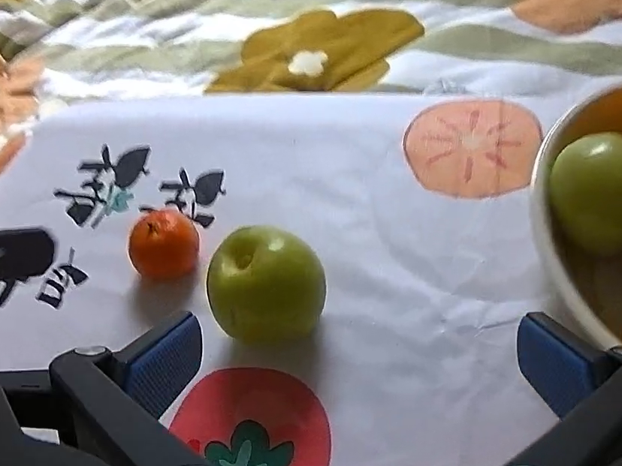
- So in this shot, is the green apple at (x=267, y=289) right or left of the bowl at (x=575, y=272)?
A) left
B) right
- A) left
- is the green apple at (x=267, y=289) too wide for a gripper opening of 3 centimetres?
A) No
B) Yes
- B) Yes
